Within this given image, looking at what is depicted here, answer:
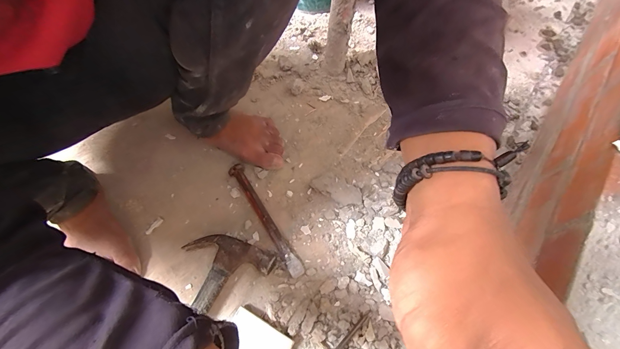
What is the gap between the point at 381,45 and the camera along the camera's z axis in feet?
0.697

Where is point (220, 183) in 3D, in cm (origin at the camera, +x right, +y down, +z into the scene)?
(-15.2, 1.5, 46.8)

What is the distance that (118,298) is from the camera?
0.561 feet

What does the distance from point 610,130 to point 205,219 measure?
520 mm

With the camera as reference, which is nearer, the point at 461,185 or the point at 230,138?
the point at 461,185

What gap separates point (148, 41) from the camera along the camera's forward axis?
271mm

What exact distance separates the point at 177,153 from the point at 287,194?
0.221 m

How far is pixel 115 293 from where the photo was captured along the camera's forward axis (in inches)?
6.84

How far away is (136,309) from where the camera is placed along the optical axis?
166 mm

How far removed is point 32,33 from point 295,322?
37.3cm

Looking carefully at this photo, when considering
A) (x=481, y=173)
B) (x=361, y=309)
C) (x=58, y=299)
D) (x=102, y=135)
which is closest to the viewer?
(x=481, y=173)

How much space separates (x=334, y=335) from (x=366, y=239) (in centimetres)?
13.5

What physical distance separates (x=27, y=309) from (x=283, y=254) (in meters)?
0.275

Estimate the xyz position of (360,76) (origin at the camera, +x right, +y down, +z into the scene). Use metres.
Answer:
(0.105, -0.207, 0.581)

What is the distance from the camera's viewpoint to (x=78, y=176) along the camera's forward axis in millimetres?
386

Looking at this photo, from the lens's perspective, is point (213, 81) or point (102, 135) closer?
point (213, 81)

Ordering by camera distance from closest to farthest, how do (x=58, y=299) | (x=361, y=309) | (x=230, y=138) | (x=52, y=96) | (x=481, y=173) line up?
1. (x=481, y=173)
2. (x=58, y=299)
3. (x=52, y=96)
4. (x=361, y=309)
5. (x=230, y=138)

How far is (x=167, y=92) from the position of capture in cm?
38.6

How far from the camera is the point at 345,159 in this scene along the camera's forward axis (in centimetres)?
49.5

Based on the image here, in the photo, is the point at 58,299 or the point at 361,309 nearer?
the point at 58,299

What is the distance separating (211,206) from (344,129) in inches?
10.87

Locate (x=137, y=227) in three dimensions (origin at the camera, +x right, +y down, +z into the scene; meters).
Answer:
(-0.268, 0.083, 0.430)

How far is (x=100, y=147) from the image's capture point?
0.510 meters
